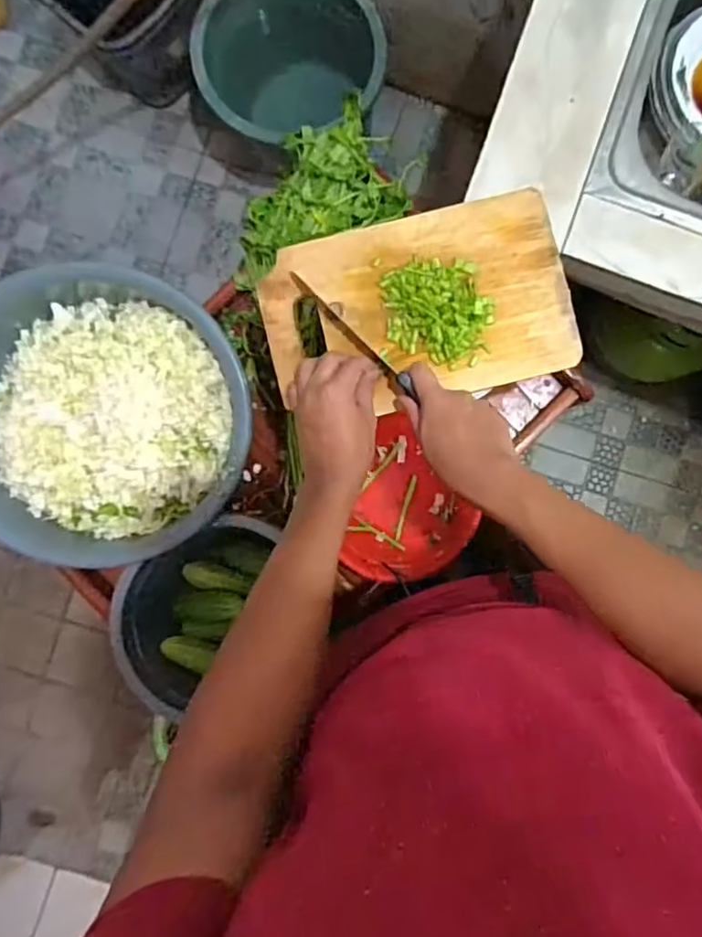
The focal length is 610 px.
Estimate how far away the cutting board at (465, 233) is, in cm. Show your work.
Edges: (267, 345), (563, 273)
Physical size ≈ 29.5 cm
Size in the image = sqrt((563 - 267)^2 + (345 - 273)^2) = 305 px
Distance from the camera = focal length * physical size / size in the image = 610 * 29.5 / 305 = 59.0 cm
